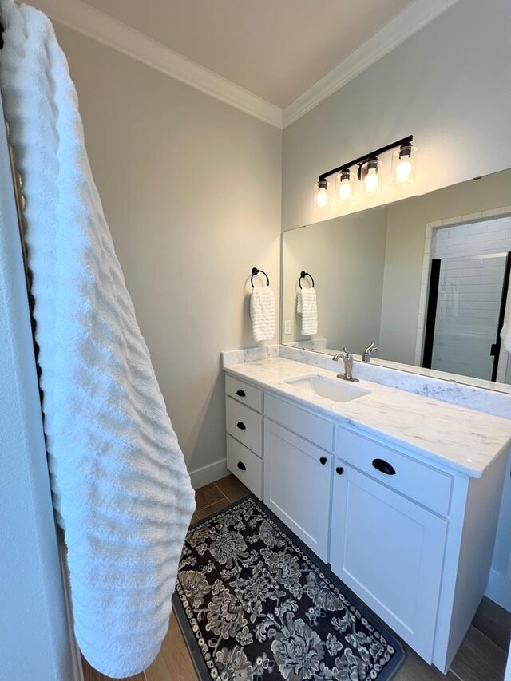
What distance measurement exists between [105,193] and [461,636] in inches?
95.3

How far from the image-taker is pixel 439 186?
4.25ft

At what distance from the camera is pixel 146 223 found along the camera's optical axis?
5.15 feet

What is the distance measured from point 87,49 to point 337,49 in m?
1.23

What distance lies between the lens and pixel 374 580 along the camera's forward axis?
1113 millimetres

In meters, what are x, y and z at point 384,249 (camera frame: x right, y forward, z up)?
(0.72, 1.58, 0.51)

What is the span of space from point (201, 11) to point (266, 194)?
0.92 m

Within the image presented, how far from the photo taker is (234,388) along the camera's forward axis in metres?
1.88

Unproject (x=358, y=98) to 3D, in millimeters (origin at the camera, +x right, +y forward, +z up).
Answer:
(554, 1536, 1306)

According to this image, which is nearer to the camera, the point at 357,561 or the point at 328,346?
the point at 357,561

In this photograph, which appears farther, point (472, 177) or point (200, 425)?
point (200, 425)

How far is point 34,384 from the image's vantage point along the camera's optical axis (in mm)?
371

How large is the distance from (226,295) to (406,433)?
52.0 inches

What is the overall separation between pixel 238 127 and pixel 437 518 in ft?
7.35

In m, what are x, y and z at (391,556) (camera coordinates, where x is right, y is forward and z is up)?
(0.50, 1.04, -0.79)

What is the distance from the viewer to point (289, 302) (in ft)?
7.03

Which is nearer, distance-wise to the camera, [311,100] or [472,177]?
[472,177]

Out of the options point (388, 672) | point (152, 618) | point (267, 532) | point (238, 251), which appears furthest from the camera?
point (238, 251)

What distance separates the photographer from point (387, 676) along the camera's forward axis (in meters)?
0.99

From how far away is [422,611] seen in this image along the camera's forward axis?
3.17 feet

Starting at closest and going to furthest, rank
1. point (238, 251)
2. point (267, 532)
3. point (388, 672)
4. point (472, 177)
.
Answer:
point (388, 672) < point (472, 177) < point (267, 532) < point (238, 251)

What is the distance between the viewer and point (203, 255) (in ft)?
5.83

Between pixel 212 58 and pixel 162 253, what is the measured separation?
1.07 metres
